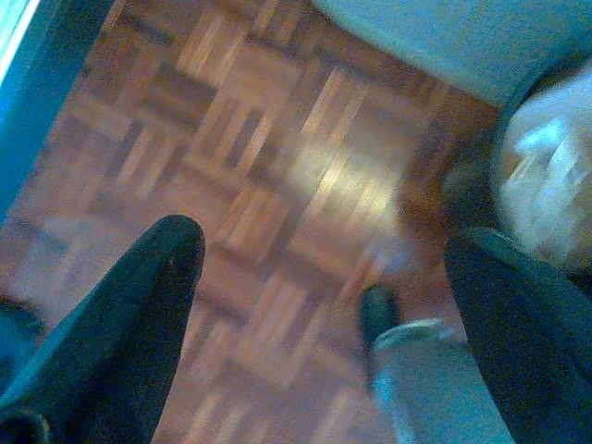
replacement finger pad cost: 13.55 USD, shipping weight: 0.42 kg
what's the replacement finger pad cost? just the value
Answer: 13.55 USD
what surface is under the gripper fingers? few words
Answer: a wooden parquet floor
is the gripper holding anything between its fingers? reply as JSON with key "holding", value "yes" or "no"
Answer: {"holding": "no"}
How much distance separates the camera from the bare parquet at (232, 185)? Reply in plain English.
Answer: I'd say 65.0 cm.
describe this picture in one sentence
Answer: A blurry view past two dark gripper fingers down to a brown parquet floor, with a dark-rimmed container holding whitish crumpled material at the right and pale bluish objects around the edges.
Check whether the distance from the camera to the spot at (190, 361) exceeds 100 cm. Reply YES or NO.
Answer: NO
